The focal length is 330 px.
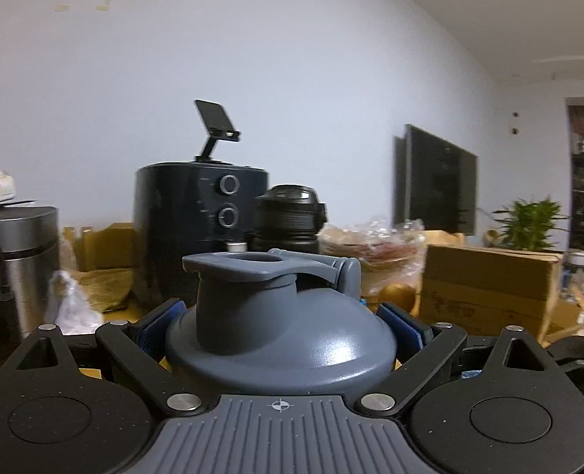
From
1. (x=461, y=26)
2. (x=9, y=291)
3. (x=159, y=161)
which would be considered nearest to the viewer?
(x=9, y=291)

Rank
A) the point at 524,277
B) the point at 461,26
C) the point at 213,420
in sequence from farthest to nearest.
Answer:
the point at 461,26 > the point at 524,277 > the point at 213,420

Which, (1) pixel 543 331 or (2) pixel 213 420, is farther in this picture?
(1) pixel 543 331

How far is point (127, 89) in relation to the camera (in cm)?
79.1

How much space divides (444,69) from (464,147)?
572mm

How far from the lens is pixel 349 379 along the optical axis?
0.084 metres

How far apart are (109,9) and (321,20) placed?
867mm

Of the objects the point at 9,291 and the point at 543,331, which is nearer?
the point at 9,291

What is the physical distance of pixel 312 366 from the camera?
0.084 m

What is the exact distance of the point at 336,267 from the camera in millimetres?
111

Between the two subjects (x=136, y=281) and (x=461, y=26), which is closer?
(x=136, y=281)

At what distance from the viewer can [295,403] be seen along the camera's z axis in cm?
6.4

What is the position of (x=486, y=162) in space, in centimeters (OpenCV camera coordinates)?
(163.5, -61.4, 235.9)

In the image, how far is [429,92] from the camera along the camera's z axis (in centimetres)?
171.8

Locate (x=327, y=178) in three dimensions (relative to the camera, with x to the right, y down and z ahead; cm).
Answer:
(13.9, -23.0, 128.2)

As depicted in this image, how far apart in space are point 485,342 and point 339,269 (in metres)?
0.058

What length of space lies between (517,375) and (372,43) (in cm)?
167.7

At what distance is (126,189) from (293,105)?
2.197 ft

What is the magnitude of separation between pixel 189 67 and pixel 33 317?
0.850 metres

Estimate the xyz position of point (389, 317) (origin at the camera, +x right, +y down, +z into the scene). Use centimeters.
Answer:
(3.9, 3.2, 12.4)

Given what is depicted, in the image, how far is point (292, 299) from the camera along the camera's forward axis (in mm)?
93

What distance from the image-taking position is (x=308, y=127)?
47.20 inches

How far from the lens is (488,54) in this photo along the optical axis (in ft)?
6.794
